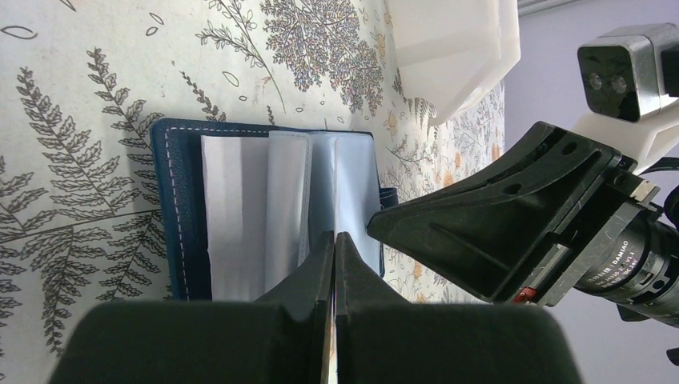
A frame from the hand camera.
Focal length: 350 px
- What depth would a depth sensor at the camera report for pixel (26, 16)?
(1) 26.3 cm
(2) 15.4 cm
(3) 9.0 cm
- (3)
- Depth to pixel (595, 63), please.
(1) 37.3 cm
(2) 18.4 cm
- (2)
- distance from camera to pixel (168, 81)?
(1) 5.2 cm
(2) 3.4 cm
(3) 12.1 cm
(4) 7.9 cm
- (3)
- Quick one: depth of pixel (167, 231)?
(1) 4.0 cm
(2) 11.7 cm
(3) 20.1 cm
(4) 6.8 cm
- (2)
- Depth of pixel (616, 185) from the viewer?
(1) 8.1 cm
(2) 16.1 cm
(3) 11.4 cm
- (2)
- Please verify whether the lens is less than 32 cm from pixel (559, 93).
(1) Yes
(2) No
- (2)
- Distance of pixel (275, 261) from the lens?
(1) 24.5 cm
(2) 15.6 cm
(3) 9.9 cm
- (2)
